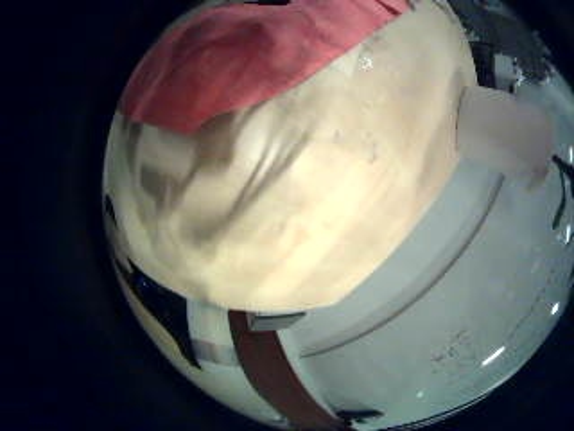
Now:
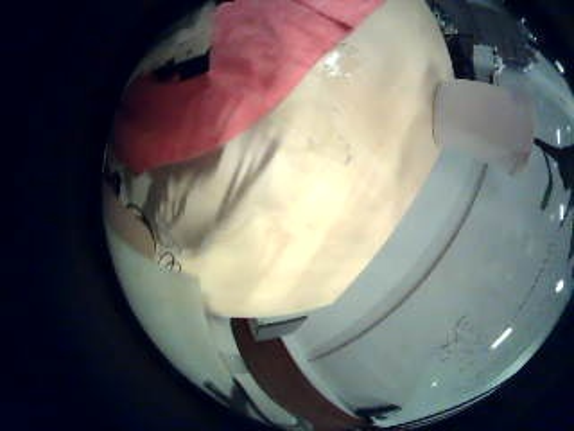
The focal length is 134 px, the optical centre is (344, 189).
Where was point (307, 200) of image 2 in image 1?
[327, 196]
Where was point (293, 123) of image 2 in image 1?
[321, 113]
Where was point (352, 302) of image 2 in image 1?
[353, 304]
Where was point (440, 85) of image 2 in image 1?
[465, 90]
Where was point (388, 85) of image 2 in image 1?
[417, 85]
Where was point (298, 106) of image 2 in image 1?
[328, 96]
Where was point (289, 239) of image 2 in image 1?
[303, 236]
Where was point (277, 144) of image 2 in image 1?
[302, 134]
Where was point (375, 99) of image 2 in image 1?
[405, 98]
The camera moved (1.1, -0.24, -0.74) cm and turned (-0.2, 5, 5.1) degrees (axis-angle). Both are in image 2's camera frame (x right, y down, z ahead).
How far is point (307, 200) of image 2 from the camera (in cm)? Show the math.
Match in image 1: (327, 196)
Lens distortion: small
With the camera's turn undone = (327, 196) rotated by (0.2, -5, -5.1) degrees = (316, 198)
Parallax in x = 316 − 307 = 9 px, too small to triangulate
Depth by eye ≈ 14.3 cm
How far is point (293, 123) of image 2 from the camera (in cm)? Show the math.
Match in image 1: (321, 113)
Lens distortion: too large to triangulate
Depth by eye ≈ 10.2 cm
